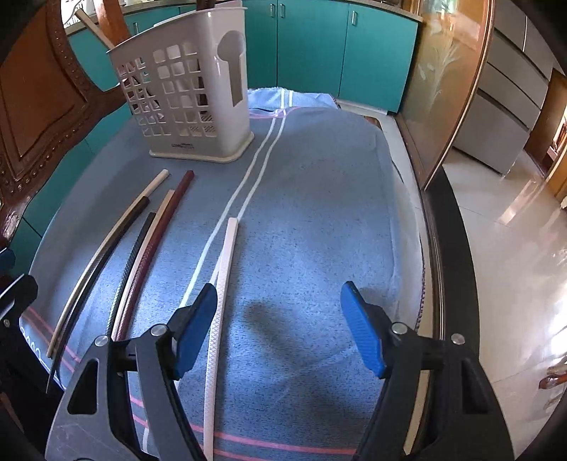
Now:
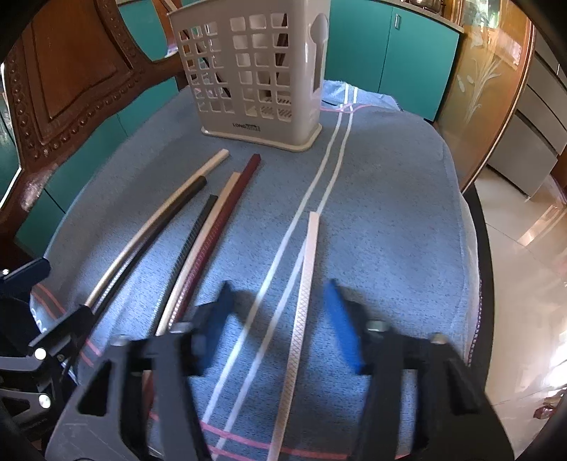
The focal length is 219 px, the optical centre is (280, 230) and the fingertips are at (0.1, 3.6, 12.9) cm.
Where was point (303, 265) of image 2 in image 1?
[220, 266]
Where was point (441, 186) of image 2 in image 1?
[371, 177]
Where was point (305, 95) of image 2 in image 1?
[225, 111]
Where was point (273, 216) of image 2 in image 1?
[199, 225]
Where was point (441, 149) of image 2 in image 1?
[373, 140]
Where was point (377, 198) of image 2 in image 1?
[297, 197]
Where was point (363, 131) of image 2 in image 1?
[291, 133]
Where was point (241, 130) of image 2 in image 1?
[179, 149]
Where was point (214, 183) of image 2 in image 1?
[155, 201]
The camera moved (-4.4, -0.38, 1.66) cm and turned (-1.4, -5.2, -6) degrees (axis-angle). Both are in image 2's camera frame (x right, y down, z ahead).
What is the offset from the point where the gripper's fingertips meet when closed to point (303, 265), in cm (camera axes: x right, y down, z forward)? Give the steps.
Match in image 1: (220, 266)
Lens distortion: small
Without the rotation = (220, 266) rotated by (1.4, 5.2, 6) degrees = (238, 255)
Disparity in x = 238 − 303 = -65 px
Pixels from centre = 238 − 280 = -42 px
Depth = (focal length × move right − pixels from centre × move ahead) / disparity = (219 × (-4.4) − (-42) × 1.66) / (-65) = (-963.6 − (-69.72)) / (-65) = -893.88 / (-65) = 13.8 cm
Right of the camera = (x − centre x) × depth / focal length = (303 − 280) × 13.8 / 219 = 1.4 cm
Down from the camera = (y − centre y) × depth / focal length = (265 − 230) × 13.8 / 219 = 2.2 cm
From the fingertips = (right, down, depth) − fingertips = (1.4, 2.2, 13.8) − (0.1, 3.6, 12.9) = (1.3, -1.4, 0.9) cm
Is that point where the fingertips would close? maybe
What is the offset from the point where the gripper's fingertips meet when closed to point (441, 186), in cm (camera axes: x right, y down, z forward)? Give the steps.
Match in image 1: (371, 177)
Lens distortion: too large to triangulate
Depth by eye ≈ 15.9 cm
Right of the camera ≈ 14.9 cm
Down from the camera ≈ -4.0 cm
From the fingertips = (right, down, depth) − fingertips = (14.9, -4.0, 15.9) − (0.1, 3.6, 12.9) = (14.8, -7.6, 3.0) cm
Is that point where the fingertips would close? no
